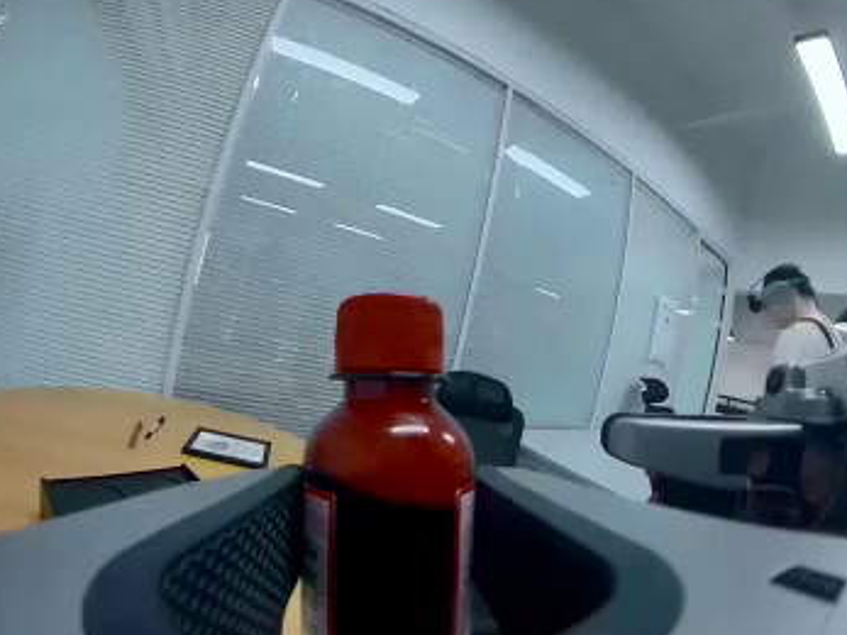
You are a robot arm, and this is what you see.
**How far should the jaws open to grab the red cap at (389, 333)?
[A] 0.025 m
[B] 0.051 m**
[A] 0.025 m

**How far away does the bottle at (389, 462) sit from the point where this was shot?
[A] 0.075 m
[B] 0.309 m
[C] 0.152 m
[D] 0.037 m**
[A] 0.075 m

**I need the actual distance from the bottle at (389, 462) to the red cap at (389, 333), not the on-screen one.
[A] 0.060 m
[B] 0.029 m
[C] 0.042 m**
[B] 0.029 m

